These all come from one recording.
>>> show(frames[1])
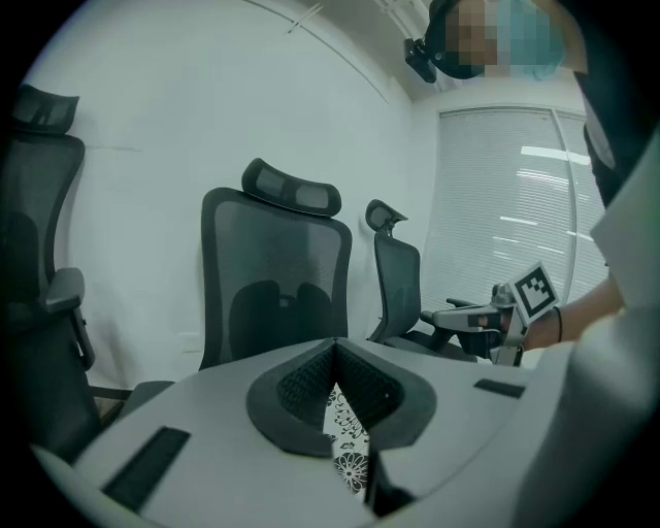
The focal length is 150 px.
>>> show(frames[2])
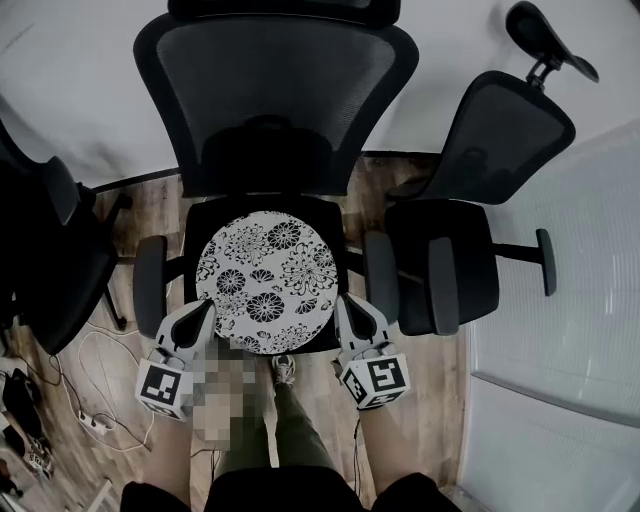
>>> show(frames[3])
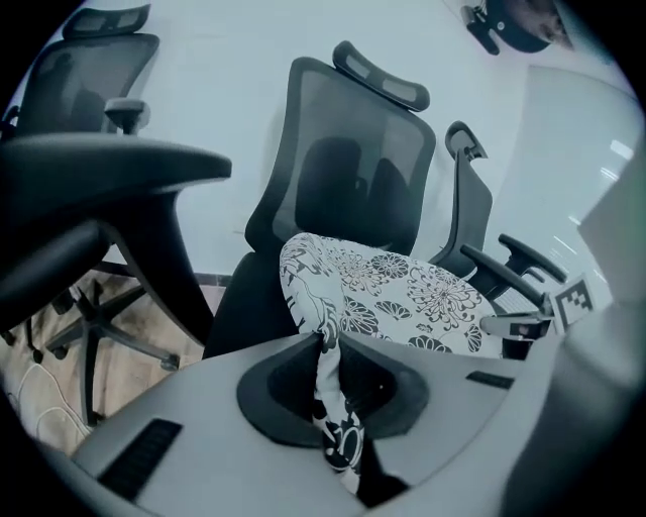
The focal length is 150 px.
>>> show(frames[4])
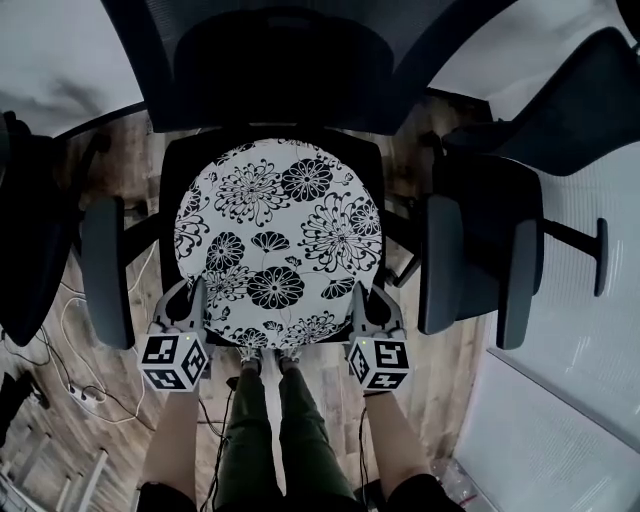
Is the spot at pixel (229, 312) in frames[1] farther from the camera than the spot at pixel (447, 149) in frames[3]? no
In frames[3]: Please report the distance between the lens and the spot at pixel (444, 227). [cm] 89.3
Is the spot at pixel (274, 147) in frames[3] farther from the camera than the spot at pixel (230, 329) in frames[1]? yes
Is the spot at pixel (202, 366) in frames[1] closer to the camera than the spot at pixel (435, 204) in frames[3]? yes
